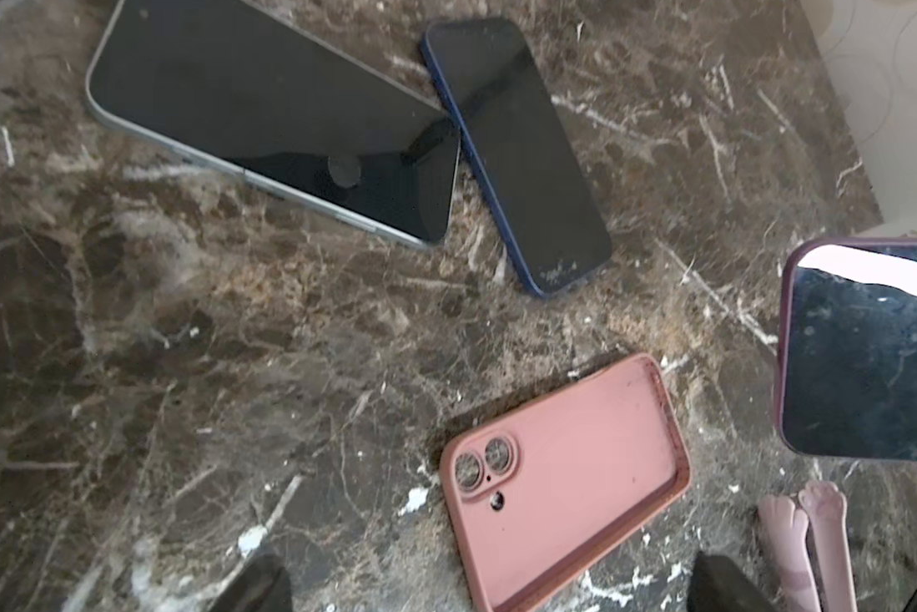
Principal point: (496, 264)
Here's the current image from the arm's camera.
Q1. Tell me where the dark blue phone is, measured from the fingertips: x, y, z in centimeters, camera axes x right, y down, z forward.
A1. [-0.6, -15.7, 20.8]

